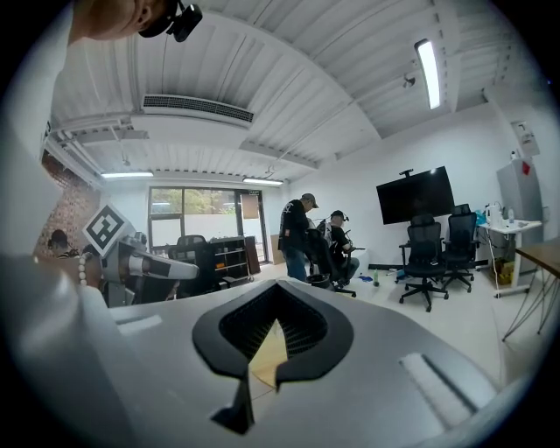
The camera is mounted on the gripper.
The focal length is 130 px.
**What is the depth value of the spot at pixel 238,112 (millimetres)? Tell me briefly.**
The spot at pixel 238,112 is at a depth of 1370 millimetres.

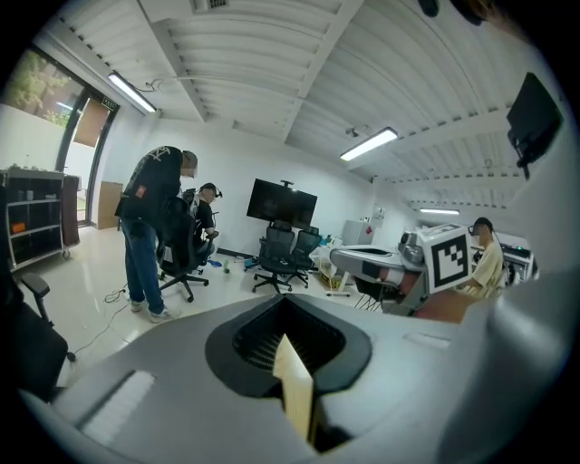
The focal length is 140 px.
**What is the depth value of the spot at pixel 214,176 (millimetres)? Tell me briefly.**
The spot at pixel 214,176 is at a depth of 2540 millimetres.

